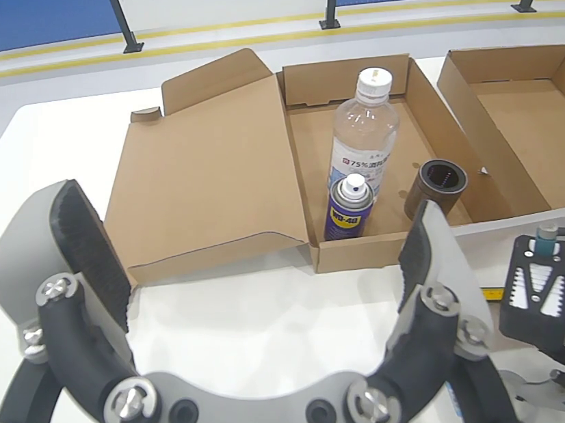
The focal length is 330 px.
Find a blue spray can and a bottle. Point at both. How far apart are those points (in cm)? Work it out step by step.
Blue spray can: at (351, 199), depth ≈ 31.6 cm
Bottle: at (366, 121), depth ≈ 31.8 cm
Gap across the image ≈ 7.7 cm
Depth gap = 31.8 - 31.6 = 0.2 cm
Total distance = sqrt(gap across the image^2 + depth gap^2) = sqrt(7.7^2 + 0.2^2) = 7.7 cm
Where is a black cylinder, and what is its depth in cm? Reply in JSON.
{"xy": [439, 181], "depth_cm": 37.8}
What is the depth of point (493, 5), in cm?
236.6
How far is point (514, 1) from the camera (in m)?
2.353
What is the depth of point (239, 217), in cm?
37.7
